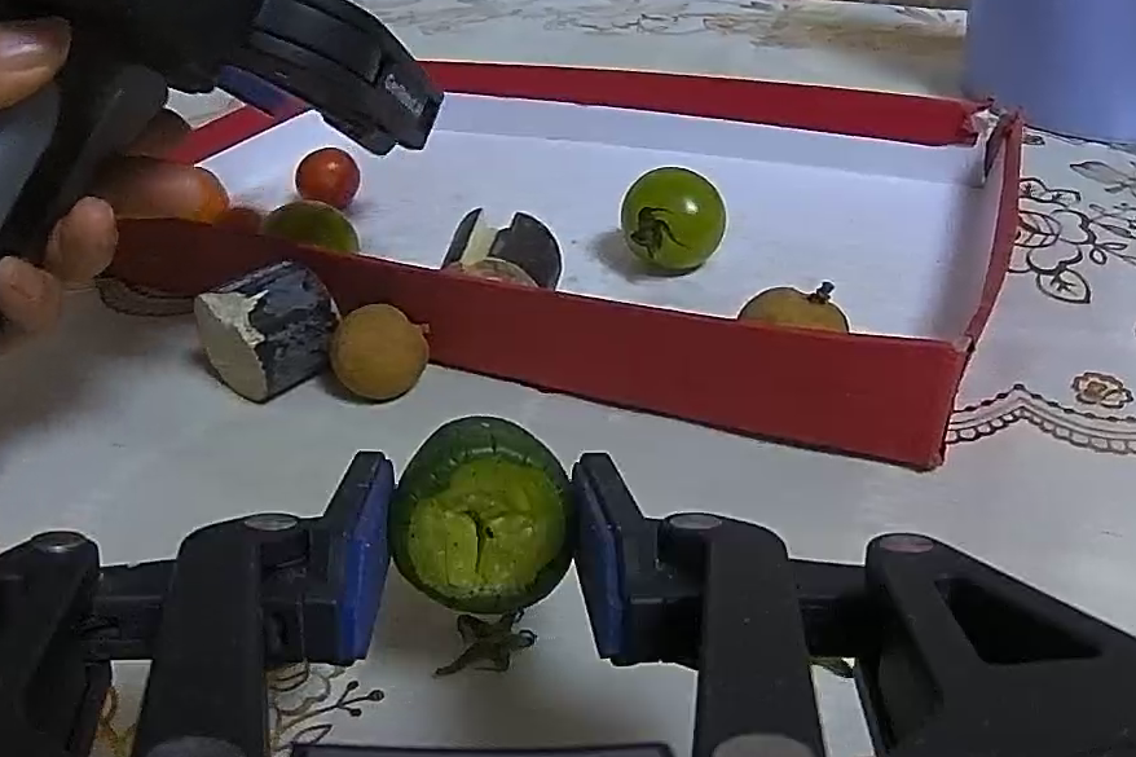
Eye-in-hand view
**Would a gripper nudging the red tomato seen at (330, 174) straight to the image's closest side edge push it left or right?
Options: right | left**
left

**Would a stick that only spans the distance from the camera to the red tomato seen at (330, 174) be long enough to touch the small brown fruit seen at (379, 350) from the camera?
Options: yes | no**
yes

